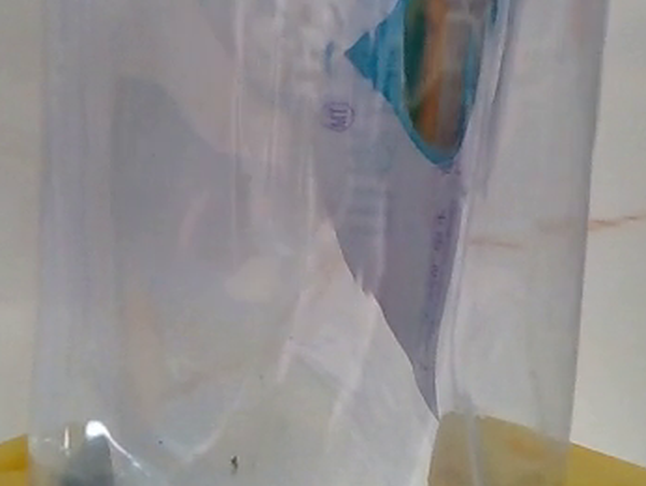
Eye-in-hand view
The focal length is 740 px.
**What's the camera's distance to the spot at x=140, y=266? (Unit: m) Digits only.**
0.137

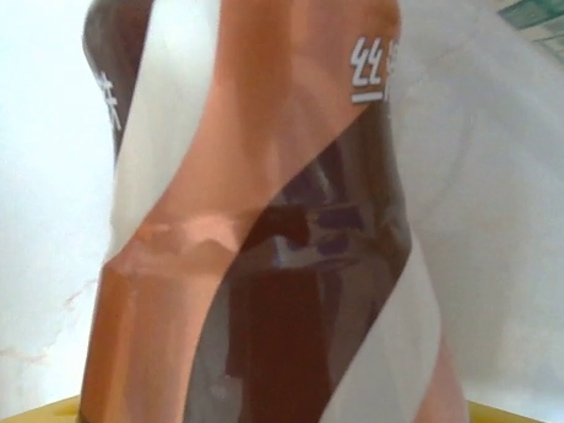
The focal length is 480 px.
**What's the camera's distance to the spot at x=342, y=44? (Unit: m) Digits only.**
0.065

